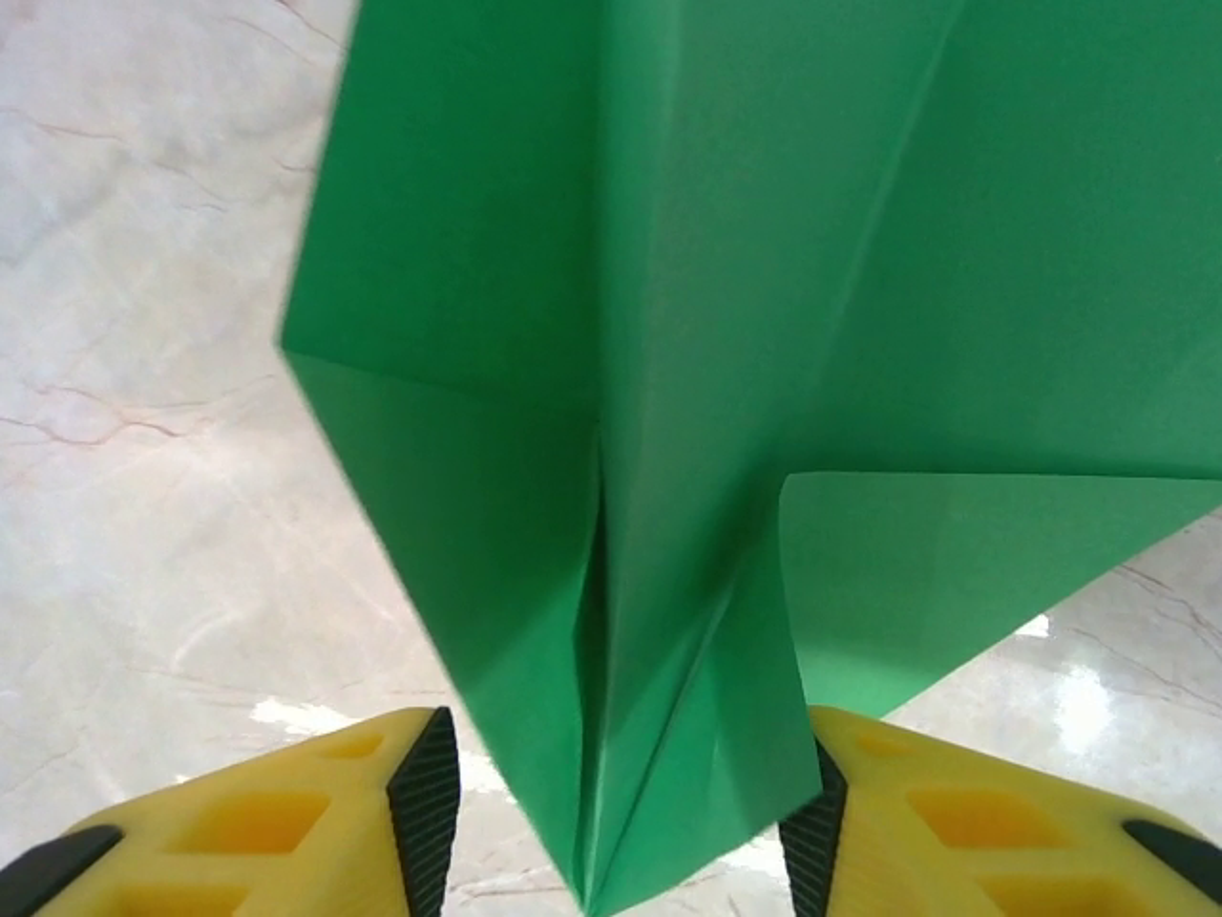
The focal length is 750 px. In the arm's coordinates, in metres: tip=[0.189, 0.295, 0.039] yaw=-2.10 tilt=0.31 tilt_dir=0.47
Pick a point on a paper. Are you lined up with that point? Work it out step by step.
Paper: at (764, 287)
Where the gripper would land: (640, 679)
Gap right in the image ≈ 0.014 m
Gap up in the image ≈ 0.055 m
Image right, in the arm's axes = (cos(yaw), sin(yaw)) = (cos(-2.10), sin(-2.10)) = (-0.505, -0.863)
Image up, in the arm's axes = (-sin(yaw), cos(yaw)) = (0.863, -0.505)
Move = gap right × image right + gap up × image up = 0.014 × (-0.505, -0.863) + 0.055 × (0.863, -0.505) = (0.040, -0.040) m
Goal = tip + move = (0.189, 0.295) + (0.040, -0.040) = (0.229, 0.255) m
Distance to move = √(0.040² + (-0.040)²) = 0.057 m
Lined up (within 0.02 m)? 0.057 ≥ 0.02, so no
